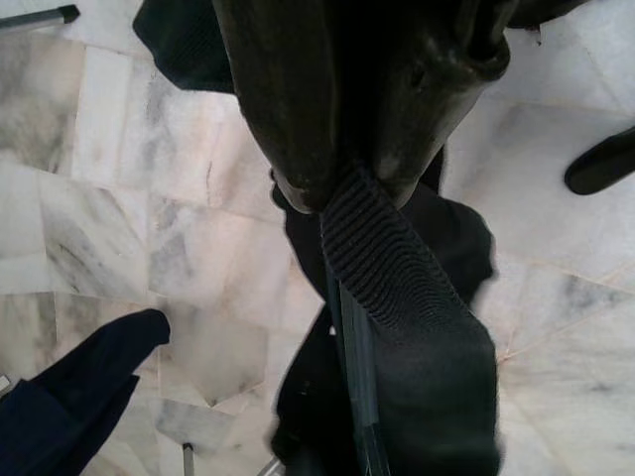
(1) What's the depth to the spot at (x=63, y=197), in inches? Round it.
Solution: 39 in
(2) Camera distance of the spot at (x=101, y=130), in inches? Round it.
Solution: 36 in
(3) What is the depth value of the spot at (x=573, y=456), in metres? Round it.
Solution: 0.91 m
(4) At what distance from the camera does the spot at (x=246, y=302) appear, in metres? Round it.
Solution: 0.96 m
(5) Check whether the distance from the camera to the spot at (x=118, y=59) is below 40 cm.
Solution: no
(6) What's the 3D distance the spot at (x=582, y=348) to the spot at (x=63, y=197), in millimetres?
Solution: 1243 mm
